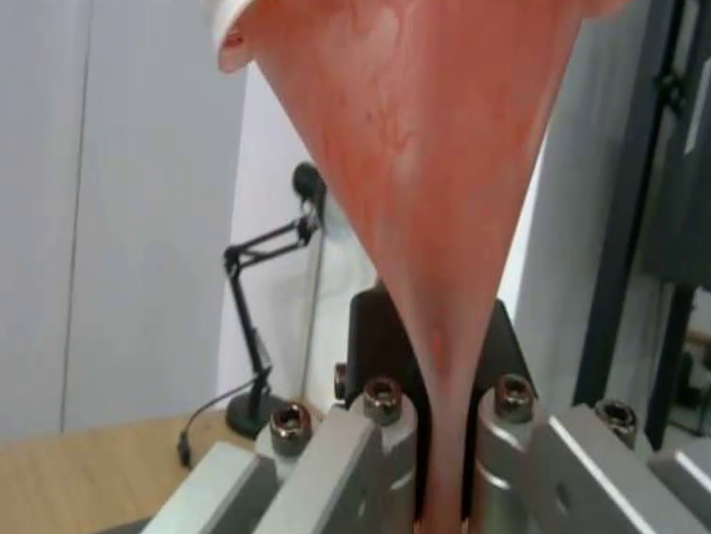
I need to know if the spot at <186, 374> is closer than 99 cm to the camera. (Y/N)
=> N
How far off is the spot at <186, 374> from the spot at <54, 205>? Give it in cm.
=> ~50 cm
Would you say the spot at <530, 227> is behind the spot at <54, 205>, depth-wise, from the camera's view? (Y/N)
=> N
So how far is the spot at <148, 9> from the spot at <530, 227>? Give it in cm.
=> ~101 cm
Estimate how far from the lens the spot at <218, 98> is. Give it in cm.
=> ~132 cm
